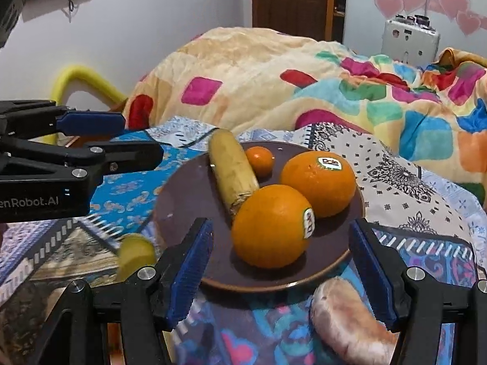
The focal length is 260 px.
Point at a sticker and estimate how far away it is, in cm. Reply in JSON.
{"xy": [308, 217], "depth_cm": 16.4}
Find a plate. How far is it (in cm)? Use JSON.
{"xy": [188, 195], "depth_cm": 24.5}
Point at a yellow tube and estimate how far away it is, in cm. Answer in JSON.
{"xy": [80, 73], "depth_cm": 90.7}
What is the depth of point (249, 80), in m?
0.557
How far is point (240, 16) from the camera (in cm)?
239.4
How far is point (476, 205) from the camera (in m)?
0.355
